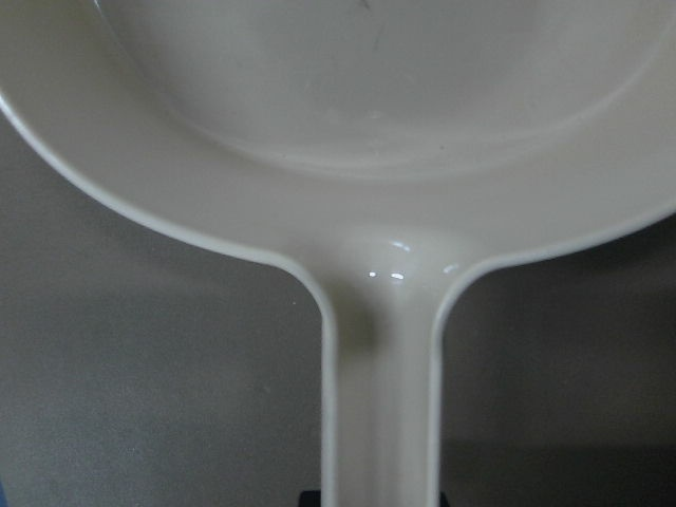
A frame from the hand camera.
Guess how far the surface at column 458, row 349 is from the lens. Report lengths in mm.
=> 201 mm
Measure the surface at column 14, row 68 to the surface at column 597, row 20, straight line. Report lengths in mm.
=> 180 mm
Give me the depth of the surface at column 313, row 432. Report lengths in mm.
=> 217 mm
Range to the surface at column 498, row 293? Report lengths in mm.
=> 193 mm
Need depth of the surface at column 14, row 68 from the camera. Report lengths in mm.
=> 137 mm
